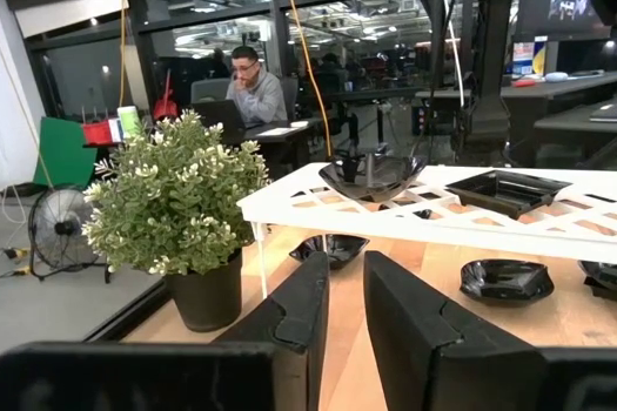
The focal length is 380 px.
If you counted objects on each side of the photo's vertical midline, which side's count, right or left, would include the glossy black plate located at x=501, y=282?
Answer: right
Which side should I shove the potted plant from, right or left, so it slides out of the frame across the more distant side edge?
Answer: left
